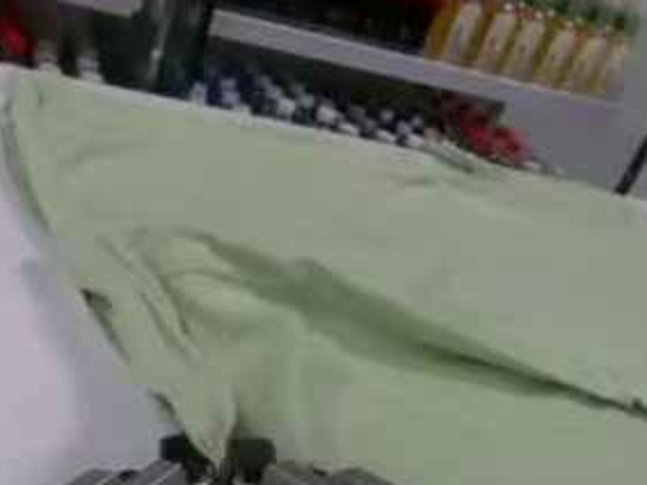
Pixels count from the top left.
For the surface at (x=634, y=351) versus the surface at (x=252, y=392), the deeper object is the surface at (x=634, y=351).
Measured in 3D, the distance from the surface at (x=138, y=284) to the surface at (x=3, y=131) is 5.9 inches.
In this photo, of the surface at (x=174, y=195) and the surface at (x=581, y=305), the one closer to the camera is the surface at (x=174, y=195).
From the camera's viewpoint, the farther of the surface at (x=138, y=456) and the surface at (x=138, y=284) is the surface at (x=138, y=284).
The surface at (x=3, y=131) is at a depth of 14.6 inches.
From the surface at (x=634, y=351) to the surface at (x=252, y=392) it is 9.5 inches.
